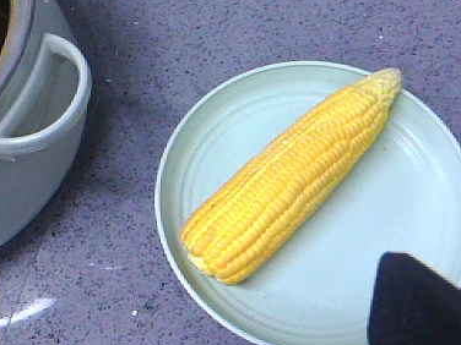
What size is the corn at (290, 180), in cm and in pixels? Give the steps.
True size ≈ 17.7 cm
Edge pixels: (197, 267), (400, 78)
Size in pixels = √((400 − 197)² + (267 − 78)²) = 277 px
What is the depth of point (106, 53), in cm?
47.5
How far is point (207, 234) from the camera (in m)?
0.354
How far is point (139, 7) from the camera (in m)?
0.493
